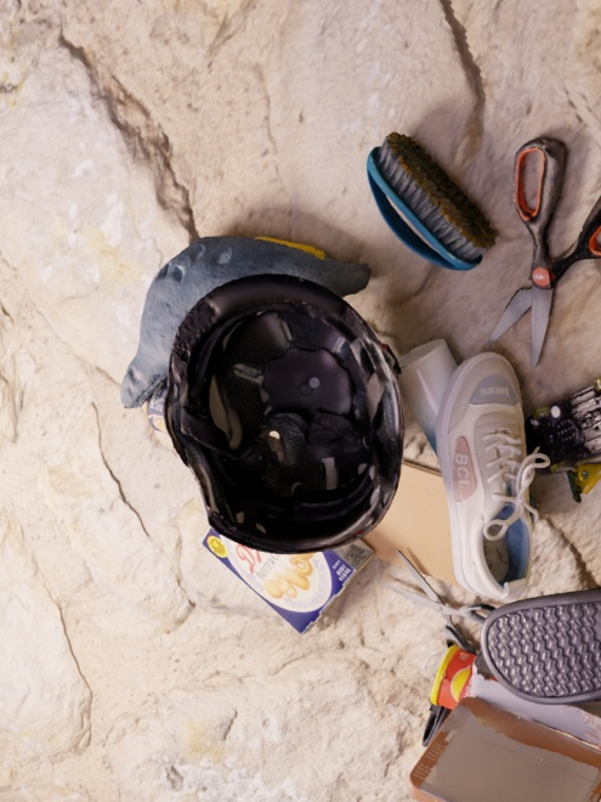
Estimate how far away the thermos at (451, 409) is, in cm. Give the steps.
Edges: (442, 339), (506, 519)
Real size across the line of sight ≈ 19.6 cm
Size in pixels = √((506 - 442)² + (519 - 339)²) = 191 px
Focal length ≈ 1110 px
Distance from the camera = focal length × real size / size in pixels = 1110 × 19.6 / 191 = 113.9 cm
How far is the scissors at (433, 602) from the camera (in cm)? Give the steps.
Edges: (385, 585), (481, 643)
Real size across the line of sight ≈ 13.1 cm
Size in pixels = √((481 - 385)² + (643 - 585)²) = 112 px
Distance from the camera = focal length × real size / size in pixels = 1110 × 13.1 / 112 = 129.8 cm
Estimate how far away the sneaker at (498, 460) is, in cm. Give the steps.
Edges: (476, 353), (511, 598)
Real size across the line of sight ≈ 23.8 cm
Size in pixels = √((511 - 476)² + (598 - 353)²) = 247 px
Distance from the camera = focal length × real size / size in pixels = 1110 × 23.8 / 247 = 107.0 cm
